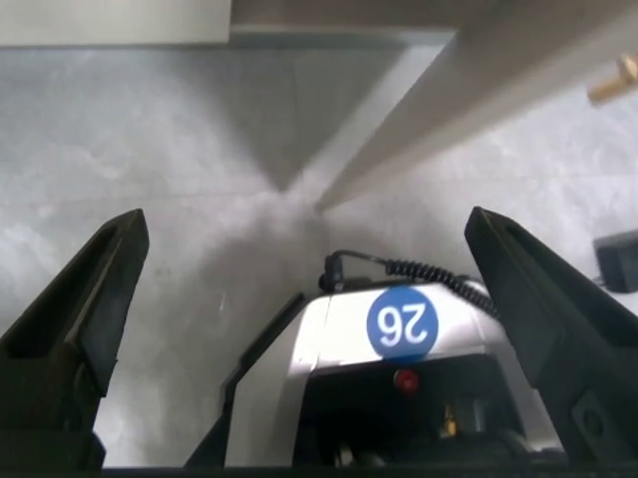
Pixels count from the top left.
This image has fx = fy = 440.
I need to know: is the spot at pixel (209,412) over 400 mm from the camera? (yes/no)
Yes.
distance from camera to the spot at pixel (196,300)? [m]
It's 0.726 m away.
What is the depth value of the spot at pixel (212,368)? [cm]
Around 72.9 cm.
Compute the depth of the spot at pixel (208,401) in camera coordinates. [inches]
That's 28.6 in.
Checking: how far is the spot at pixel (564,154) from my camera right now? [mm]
The camera is 930 mm from the spot at pixel (564,154).
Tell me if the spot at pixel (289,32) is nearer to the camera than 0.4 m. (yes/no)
No.
